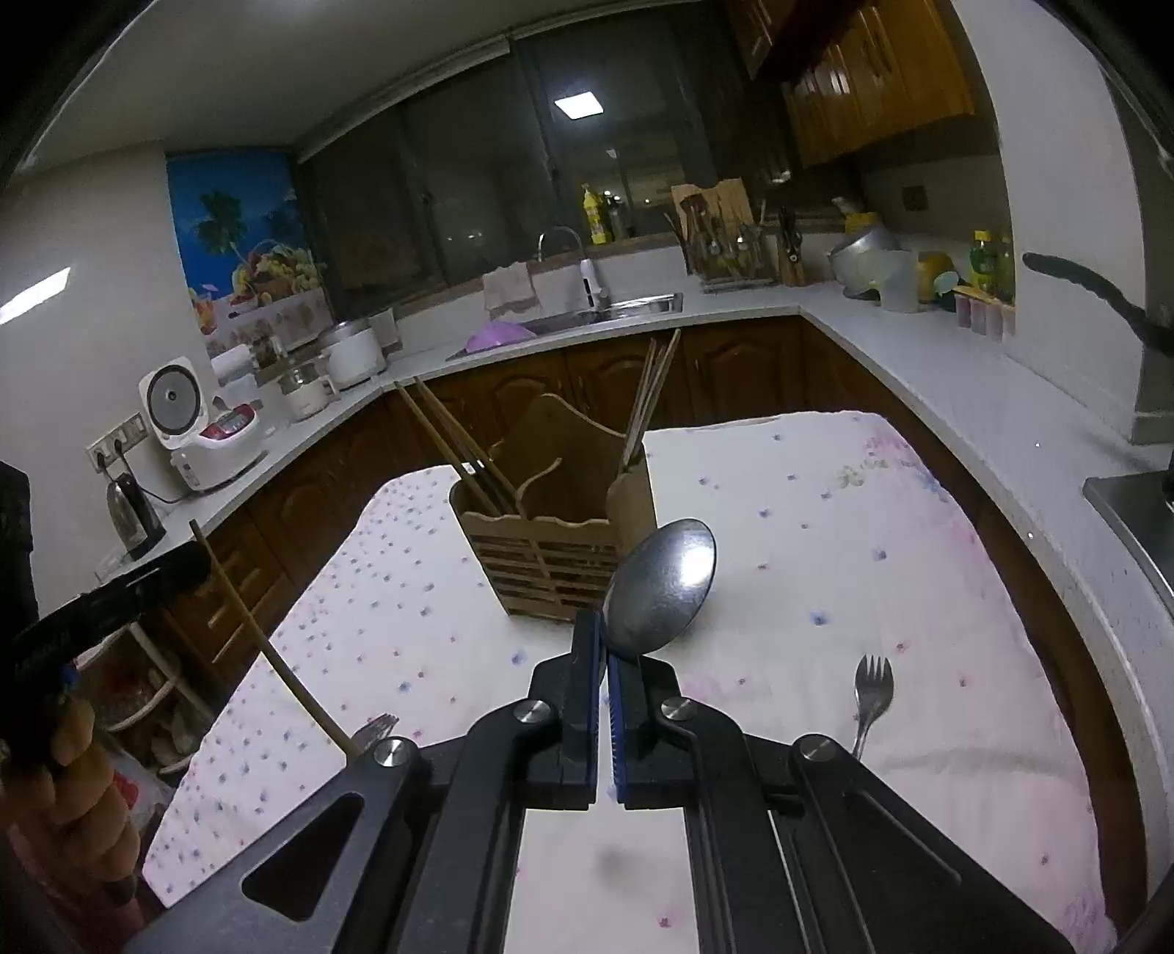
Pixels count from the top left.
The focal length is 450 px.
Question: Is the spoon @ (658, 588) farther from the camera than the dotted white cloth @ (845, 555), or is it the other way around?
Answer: dotted white cloth

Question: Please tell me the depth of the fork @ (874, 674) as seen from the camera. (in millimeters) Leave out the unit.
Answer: 260

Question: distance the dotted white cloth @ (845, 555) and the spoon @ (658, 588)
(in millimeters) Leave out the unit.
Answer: 339

